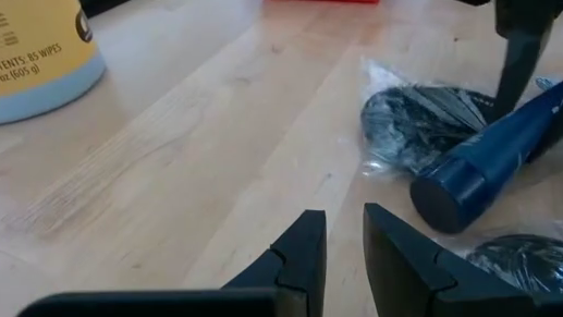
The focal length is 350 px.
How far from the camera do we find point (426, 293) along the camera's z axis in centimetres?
5.9

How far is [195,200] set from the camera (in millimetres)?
172

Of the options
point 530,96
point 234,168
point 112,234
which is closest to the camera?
point 112,234

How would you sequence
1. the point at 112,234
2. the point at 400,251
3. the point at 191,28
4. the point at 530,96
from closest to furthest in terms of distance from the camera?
the point at 400,251, the point at 112,234, the point at 530,96, the point at 191,28

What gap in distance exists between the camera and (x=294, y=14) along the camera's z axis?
34.2cm

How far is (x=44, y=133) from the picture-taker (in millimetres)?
218

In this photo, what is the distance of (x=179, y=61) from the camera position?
0.278 m

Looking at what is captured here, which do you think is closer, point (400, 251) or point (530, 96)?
point (400, 251)

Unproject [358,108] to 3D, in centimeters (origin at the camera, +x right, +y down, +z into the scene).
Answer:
(4.9, -3.2, 22.1)

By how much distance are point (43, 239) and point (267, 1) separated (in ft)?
1.005

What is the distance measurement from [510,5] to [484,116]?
0.059 m

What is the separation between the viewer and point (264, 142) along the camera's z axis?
7.90 inches

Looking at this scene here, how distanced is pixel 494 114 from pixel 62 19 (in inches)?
10.10

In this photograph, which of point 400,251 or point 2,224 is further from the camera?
point 2,224

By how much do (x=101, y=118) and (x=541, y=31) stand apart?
247 millimetres

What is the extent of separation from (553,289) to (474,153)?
56 millimetres

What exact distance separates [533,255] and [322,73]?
0.174 m

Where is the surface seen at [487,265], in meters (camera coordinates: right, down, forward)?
(0.080, 0.042, 0.131)

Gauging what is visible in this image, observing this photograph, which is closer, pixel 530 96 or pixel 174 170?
pixel 174 170

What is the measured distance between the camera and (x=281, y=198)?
0.169m

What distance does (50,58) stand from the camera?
8.66 inches

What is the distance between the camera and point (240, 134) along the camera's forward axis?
208 millimetres

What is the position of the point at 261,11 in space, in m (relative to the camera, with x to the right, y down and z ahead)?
(-0.019, -0.147, 0.352)
